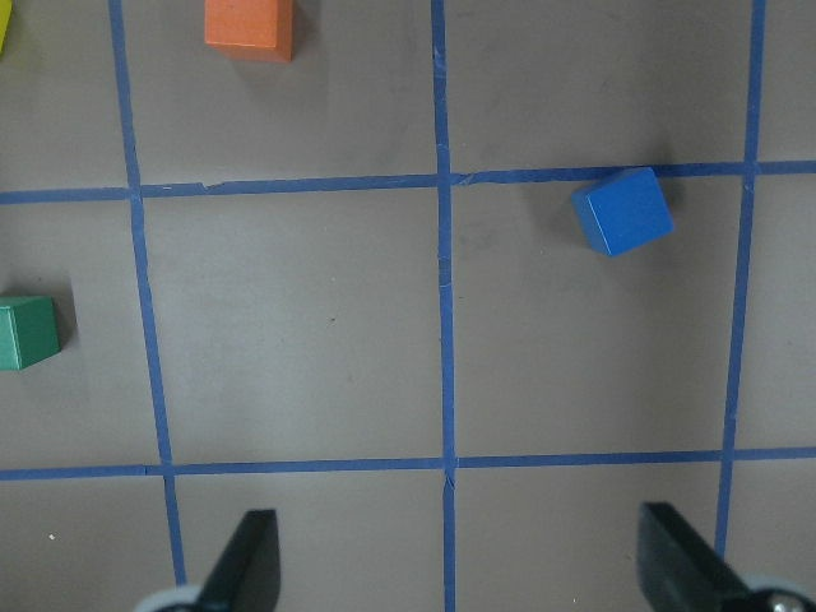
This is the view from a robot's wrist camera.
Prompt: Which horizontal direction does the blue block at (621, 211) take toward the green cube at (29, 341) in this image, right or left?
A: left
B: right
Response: A

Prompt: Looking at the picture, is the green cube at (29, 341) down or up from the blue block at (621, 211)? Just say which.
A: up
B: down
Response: B

